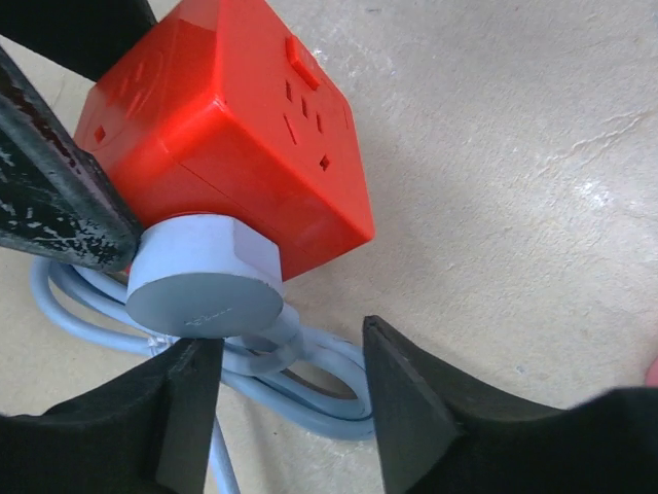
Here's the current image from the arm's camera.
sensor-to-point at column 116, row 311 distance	7 inches
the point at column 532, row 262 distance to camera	7 inches
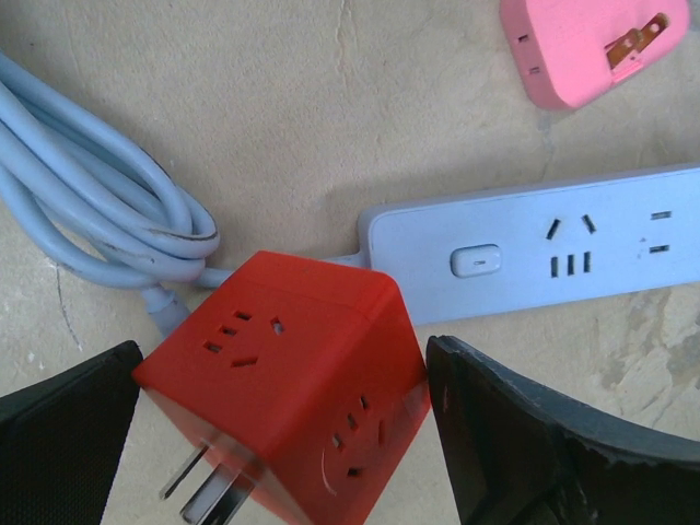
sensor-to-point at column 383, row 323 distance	5 inches
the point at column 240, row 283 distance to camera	6 inches
